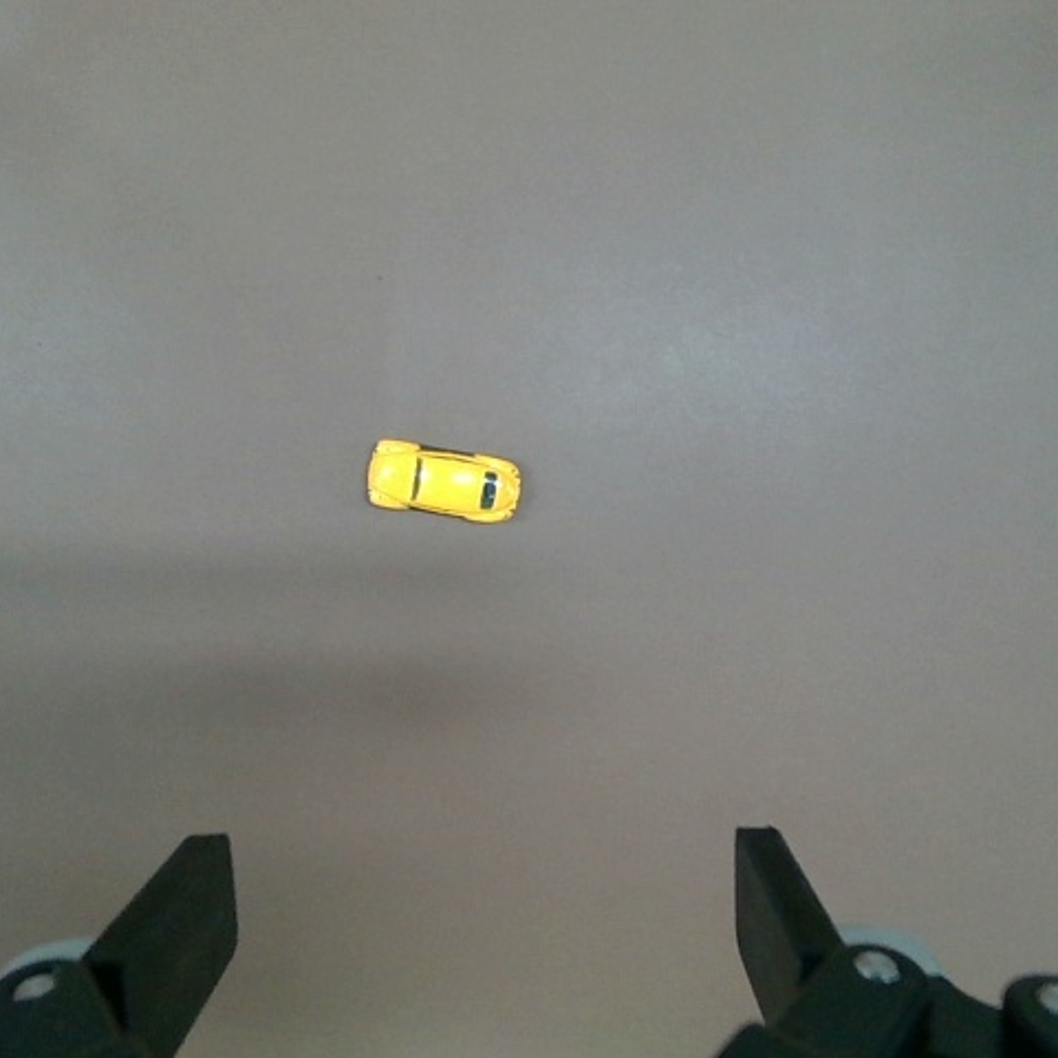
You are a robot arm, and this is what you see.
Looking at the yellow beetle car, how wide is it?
approx. 4.2 centimeters
